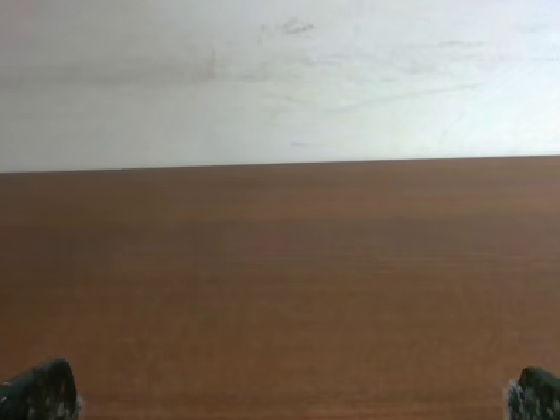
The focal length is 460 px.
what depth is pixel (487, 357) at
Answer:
Approximately 30.6 cm.
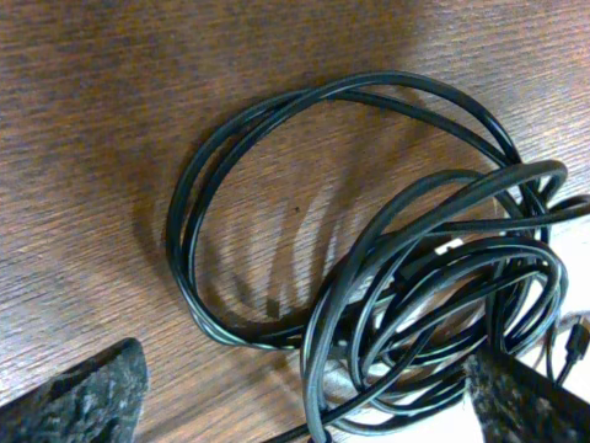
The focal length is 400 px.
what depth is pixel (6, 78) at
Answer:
Approximately 8.1 cm.
